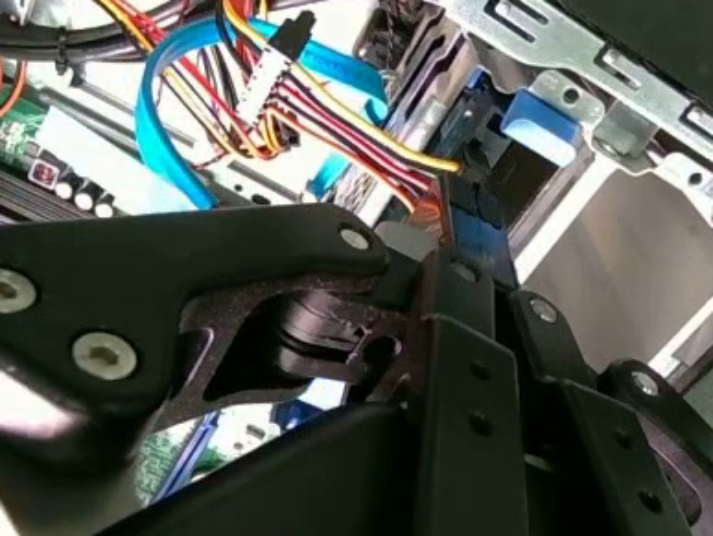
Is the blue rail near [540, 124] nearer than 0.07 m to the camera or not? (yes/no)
no
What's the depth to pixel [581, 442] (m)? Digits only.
0.091
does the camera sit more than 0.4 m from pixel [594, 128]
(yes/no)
no
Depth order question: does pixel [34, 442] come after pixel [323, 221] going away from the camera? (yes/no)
no
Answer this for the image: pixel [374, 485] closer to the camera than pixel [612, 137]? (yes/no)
yes
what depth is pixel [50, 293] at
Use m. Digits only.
0.077
